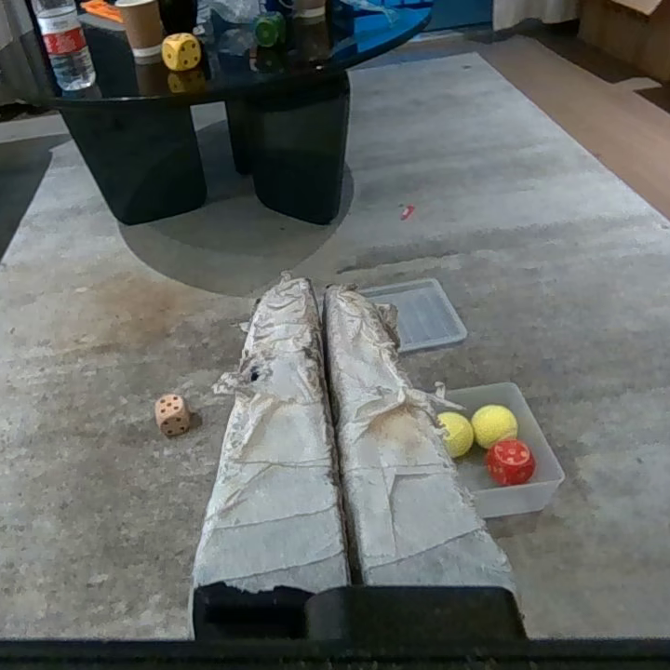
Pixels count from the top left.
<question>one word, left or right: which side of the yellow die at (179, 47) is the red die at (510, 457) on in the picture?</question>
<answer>Right.</answer>
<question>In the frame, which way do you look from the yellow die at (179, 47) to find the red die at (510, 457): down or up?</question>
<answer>Down.</answer>
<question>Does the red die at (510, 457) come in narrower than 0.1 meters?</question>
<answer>Yes.</answer>
